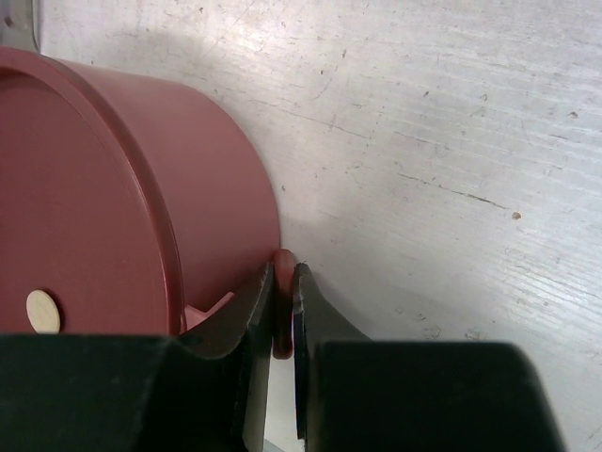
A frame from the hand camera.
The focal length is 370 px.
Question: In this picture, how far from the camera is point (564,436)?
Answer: 2.9cm

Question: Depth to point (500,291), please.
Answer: 13.2cm

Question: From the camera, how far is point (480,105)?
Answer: 12.3cm

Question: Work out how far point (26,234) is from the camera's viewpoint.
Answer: 14.8cm

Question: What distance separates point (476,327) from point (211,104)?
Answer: 13.8cm

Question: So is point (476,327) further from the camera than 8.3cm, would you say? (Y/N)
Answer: Y

